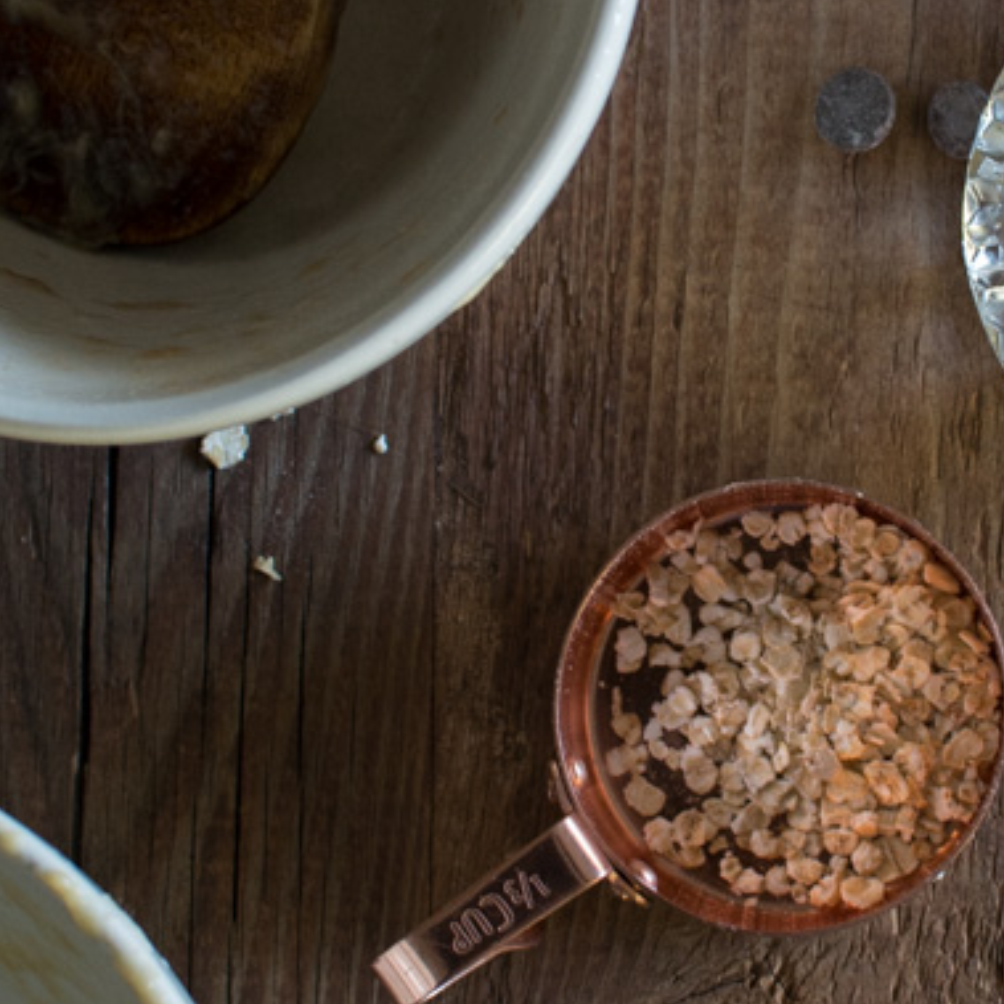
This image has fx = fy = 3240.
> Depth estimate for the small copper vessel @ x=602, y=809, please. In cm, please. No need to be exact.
roughly 43 cm
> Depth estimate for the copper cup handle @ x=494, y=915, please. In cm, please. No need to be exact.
roughly 42 cm
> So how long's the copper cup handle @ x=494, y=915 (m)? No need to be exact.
roughly 0.03 m
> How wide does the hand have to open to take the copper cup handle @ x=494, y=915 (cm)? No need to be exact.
roughly 1 cm
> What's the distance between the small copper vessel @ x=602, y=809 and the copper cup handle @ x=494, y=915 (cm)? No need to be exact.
roughly 2 cm
